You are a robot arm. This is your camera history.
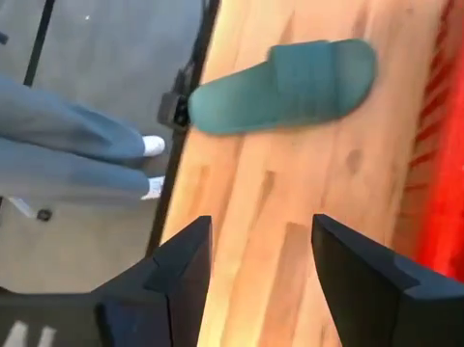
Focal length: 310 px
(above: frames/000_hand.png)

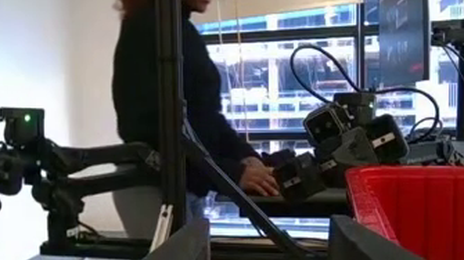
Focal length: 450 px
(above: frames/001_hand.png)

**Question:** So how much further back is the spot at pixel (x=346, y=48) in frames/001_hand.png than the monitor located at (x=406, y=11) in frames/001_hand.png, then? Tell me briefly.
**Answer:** Roughly 2103 millimetres farther from the camera.

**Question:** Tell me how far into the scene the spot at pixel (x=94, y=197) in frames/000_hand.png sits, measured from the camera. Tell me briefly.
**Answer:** Estimated at 1166 millimetres.

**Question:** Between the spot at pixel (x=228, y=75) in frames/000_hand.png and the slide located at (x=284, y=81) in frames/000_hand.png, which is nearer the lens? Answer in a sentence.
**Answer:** That would be the slide located at (x=284, y=81) in frames/000_hand.png.

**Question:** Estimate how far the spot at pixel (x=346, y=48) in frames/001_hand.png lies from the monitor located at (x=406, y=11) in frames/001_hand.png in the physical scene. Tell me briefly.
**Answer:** About 2155 millimetres.

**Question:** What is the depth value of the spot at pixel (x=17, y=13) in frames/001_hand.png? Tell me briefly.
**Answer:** Approximately 2617 millimetres.

